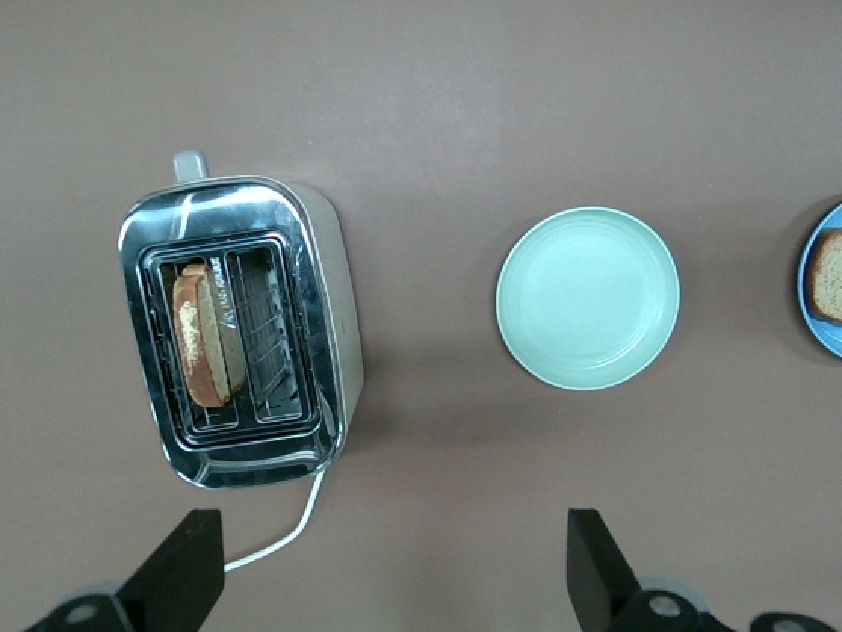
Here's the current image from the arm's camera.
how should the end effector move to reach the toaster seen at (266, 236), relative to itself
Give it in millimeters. You'd move 117 mm to the left, 85 mm up and 290 mm forward.
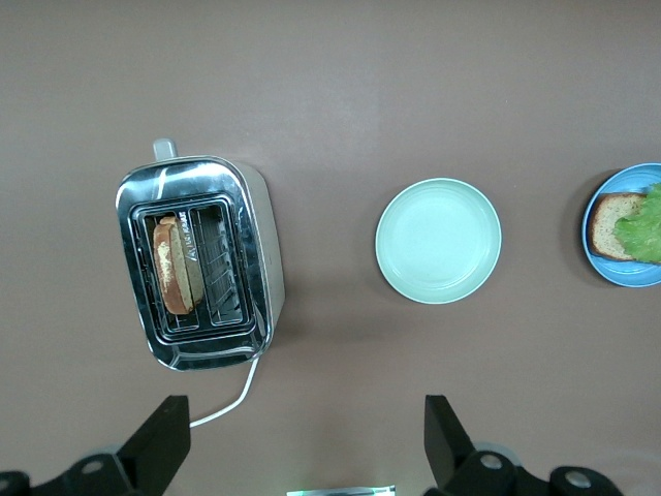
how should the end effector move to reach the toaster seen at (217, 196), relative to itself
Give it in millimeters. You'd move 119 mm to the left, 99 mm up and 287 mm forward.
